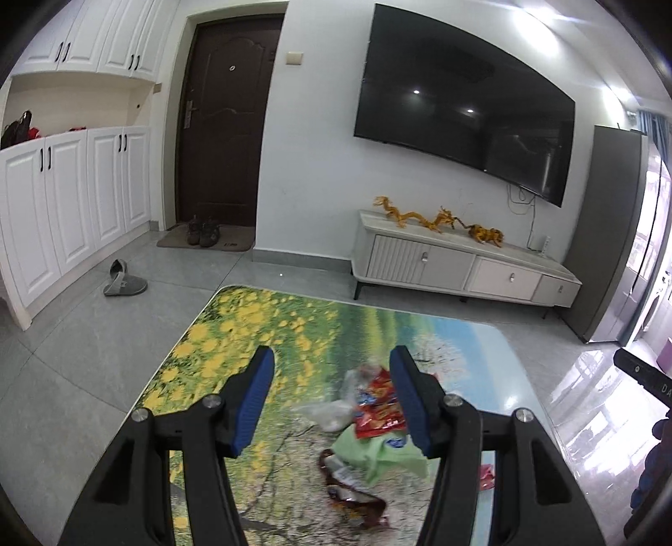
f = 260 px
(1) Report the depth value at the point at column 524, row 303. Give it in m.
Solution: That's 1.378 metres.
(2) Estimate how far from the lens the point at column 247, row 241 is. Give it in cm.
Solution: Maybe 181.1 centimetres.
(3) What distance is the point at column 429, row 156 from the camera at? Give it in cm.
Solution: Close to 124.2 centimetres.
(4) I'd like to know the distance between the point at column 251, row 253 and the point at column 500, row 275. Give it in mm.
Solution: Roughly 1591 millimetres in a straight line.
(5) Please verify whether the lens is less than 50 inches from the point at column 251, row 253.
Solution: no
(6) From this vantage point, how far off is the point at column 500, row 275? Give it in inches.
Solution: Depth: 50.5 inches.
